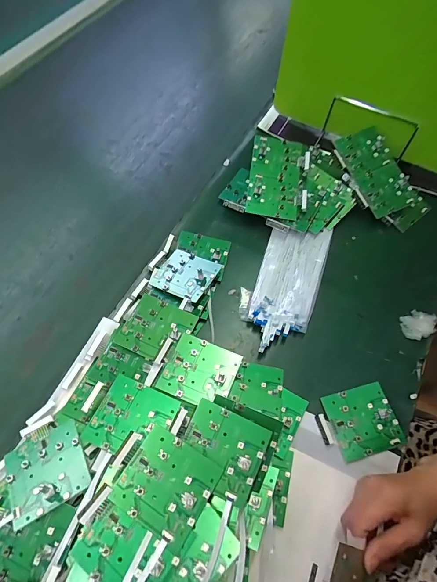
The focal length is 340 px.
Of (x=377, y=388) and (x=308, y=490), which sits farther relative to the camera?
(x=377, y=388)

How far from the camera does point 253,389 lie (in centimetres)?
42.2

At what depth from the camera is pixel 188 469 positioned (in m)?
0.327

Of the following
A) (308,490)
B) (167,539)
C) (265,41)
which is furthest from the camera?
(265,41)

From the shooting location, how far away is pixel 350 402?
42.5 centimetres

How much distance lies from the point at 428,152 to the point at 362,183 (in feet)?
0.486

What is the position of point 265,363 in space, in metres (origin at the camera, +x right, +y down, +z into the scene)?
(0.061, 0.094, 0.445)

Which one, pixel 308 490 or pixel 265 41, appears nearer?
pixel 308 490

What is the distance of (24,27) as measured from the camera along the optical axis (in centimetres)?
155.7

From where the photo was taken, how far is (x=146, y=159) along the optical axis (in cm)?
61.8

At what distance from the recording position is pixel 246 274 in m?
0.511

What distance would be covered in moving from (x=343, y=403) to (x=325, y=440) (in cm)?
5.2

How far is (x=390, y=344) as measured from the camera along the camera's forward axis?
0.460m

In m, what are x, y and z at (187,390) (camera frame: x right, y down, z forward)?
(-0.034, 0.113, 0.387)

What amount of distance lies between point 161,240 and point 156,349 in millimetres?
184

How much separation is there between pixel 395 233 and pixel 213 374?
372 millimetres

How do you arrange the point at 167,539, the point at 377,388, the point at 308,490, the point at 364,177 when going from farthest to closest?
the point at 364,177 → the point at 377,388 → the point at 308,490 → the point at 167,539

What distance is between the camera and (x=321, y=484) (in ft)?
1.260

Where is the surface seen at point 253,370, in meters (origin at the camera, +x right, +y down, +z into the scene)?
(0.044, 0.100, 0.432)

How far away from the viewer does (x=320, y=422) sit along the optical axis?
409mm

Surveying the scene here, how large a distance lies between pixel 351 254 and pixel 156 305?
1.006ft

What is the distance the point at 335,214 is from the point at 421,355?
0.238m

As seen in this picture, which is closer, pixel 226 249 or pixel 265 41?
pixel 226 249
